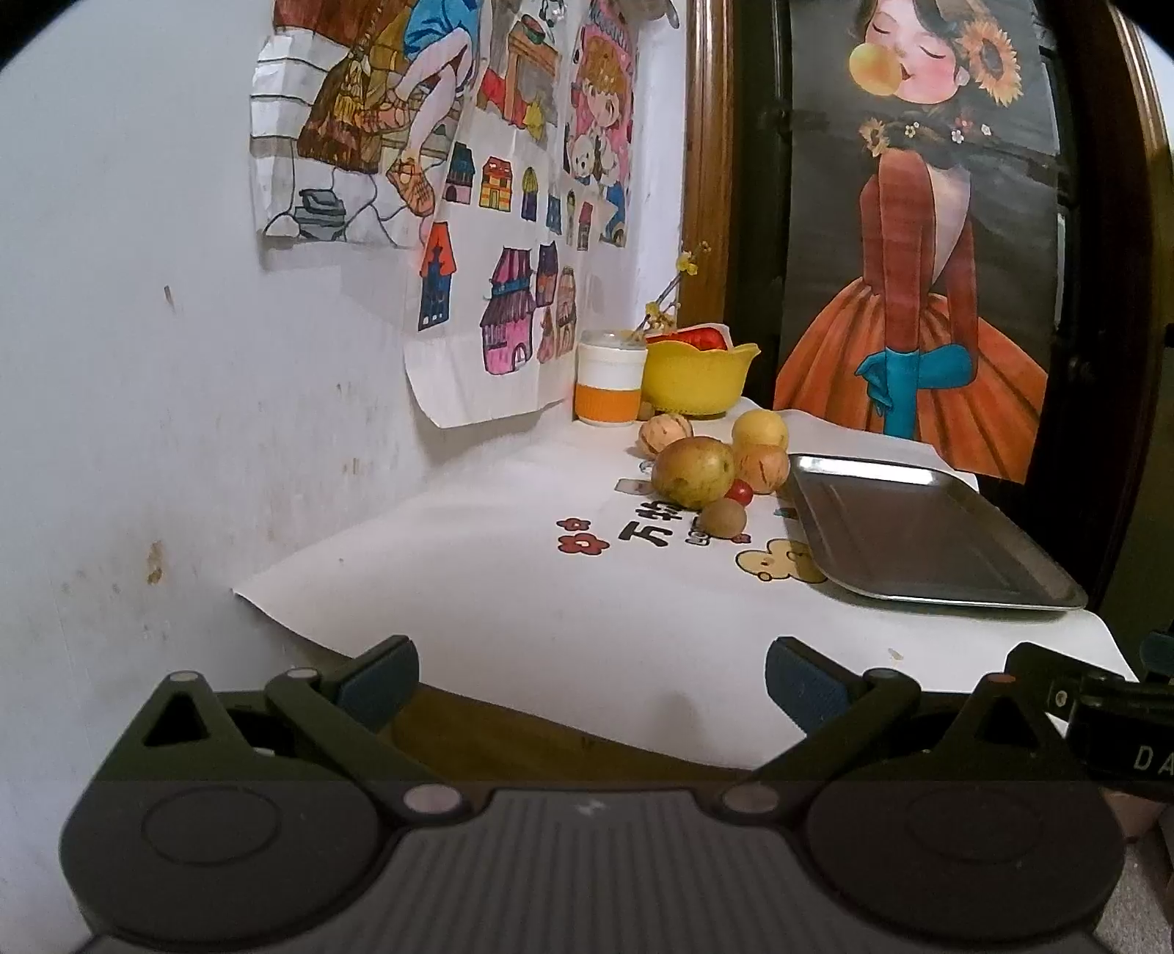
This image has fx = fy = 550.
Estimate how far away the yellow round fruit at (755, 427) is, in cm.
54.0
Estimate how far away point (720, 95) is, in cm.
67.2
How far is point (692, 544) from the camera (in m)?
0.335
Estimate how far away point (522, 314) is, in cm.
45.9
